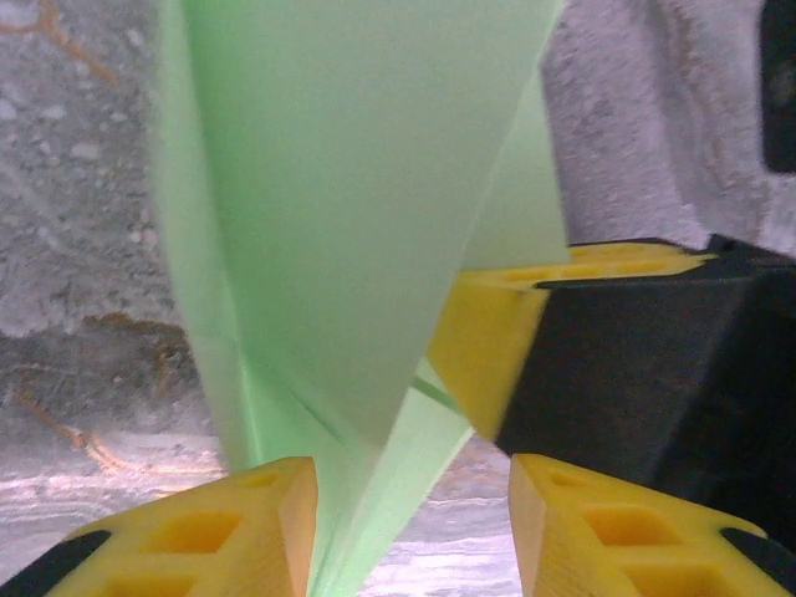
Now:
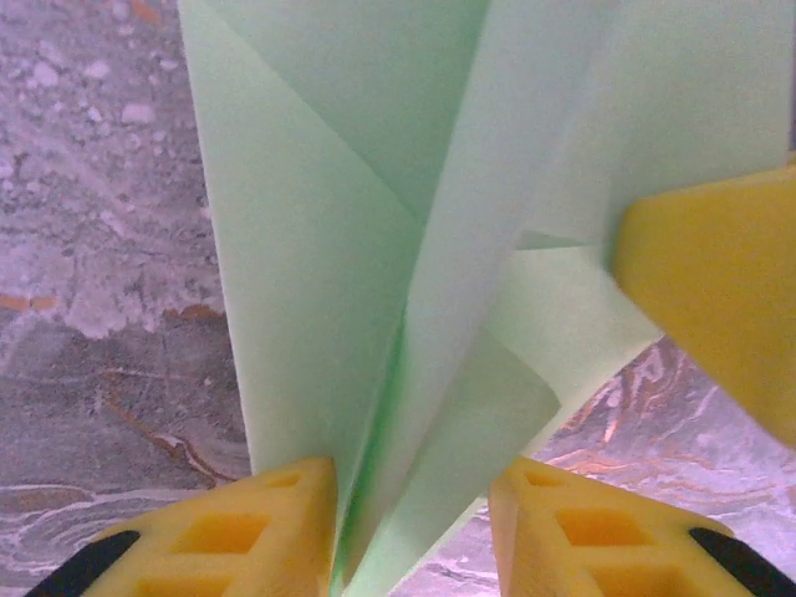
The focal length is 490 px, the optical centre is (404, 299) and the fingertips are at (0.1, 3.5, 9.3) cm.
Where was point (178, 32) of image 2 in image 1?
[131, 94]
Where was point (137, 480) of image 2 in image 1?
[35, 468]
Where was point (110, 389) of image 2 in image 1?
[22, 384]
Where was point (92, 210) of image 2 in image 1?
[30, 226]
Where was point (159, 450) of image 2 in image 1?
[62, 440]
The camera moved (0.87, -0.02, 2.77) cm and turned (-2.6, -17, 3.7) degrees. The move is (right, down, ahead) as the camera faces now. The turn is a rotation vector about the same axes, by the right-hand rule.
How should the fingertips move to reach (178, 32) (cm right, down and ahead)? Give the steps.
In image 1: (131, 94)
Lens distortion: small
With the camera's turn undone = (131, 94) rotated by (2.6, 17, -3.7) degrees = (284, 104)
Shift in x = 284 - 178 = 106 px
Pixels from centre = 284 - 404 = -120 px
Depth = (focal length × move right - pixels from centre × move ahead) / shift = (490 × 0.87 - (-120) × 2.77) / 106 = (426.3 - (-332.4)) / 106 = 758.7 / 106 = 7.2 cm
Right of the camera = (x - centre x) × depth / focal length = (178 - 404) × 7.2 / 490 = -3.3 cm
Down from the camera = (y - centre y) × depth / focal length = (32 - 299) × 7.2 / 490 = -3.9 cm
From the fingertips = (right, down, depth) - fingertips = (-3.3, -3.9, 7.2) - (0.1, 3.5, 9.3) = (-3.4, -7.4, -2.1) cm
Would the fingertips close on that exact spot? no
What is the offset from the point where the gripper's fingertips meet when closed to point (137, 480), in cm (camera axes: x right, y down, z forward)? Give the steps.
In image 1: (35, 468)
Lens distortion: small
With the camera's turn undone = (35, 468) rotated by (2.6, 17, -3.7) degrees = (238, 436)
Shift in x = 238 - 137 = 101 px
Pixels from centre = 238 - 404 = -166 px
Depth = (focal length × move right - pixels from centre × move ahead) / shift = (490 × 0.87 - (-166) × 2.77) / 101 = (426.3 - (-459.82)) / 101 = 886.12 / 101 = 8.8 cm
Right of the camera = (x - centre x) × depth / focal length = (137 - 404) × 8.8 / 490 = -4.8 cm
Down from the camera = (y - centre y) × depth / focal length = (480 - 299) × 8.8 / 490 = 3.3 cm
From the fingertips = (right, down, depth) - fingertips = (-4.8, 3.3, 8.8) - (0.1, 3.5, 9.3) = (-4.9, -0.2, -0.5) cm
Would the fingertips close on that exact spot? maybe
